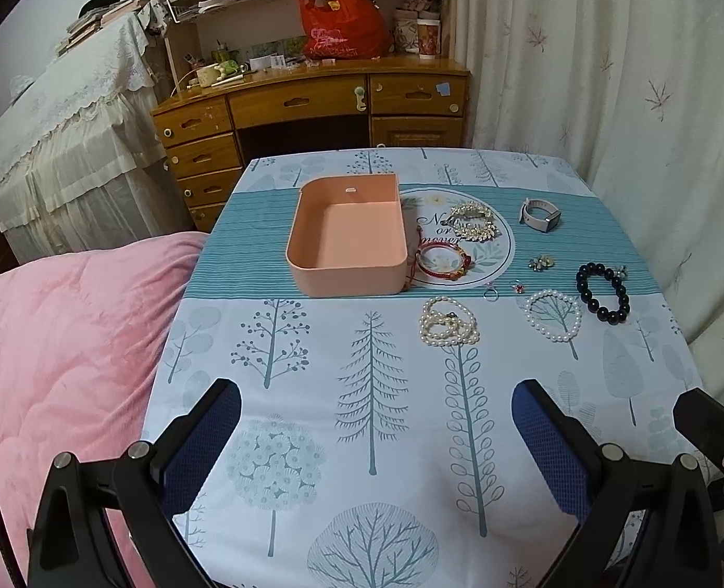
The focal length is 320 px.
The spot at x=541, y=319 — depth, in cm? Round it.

Around 31 centimeters.

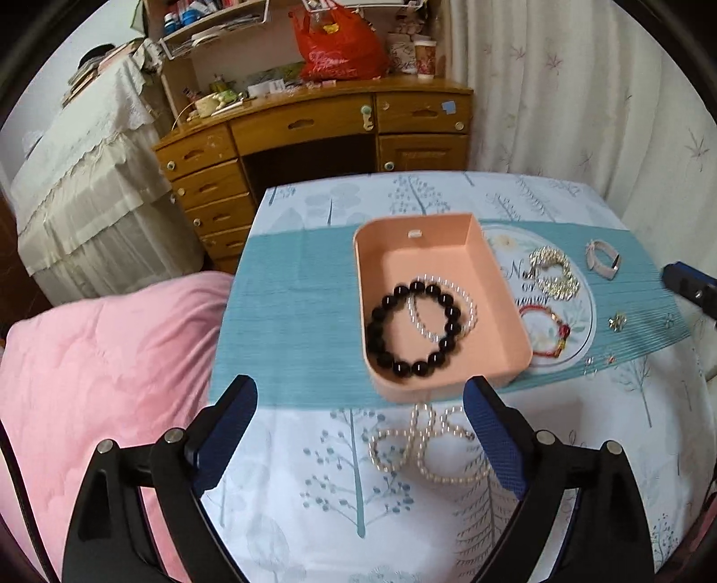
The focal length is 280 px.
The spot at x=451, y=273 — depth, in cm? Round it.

Around 28 centimeters.

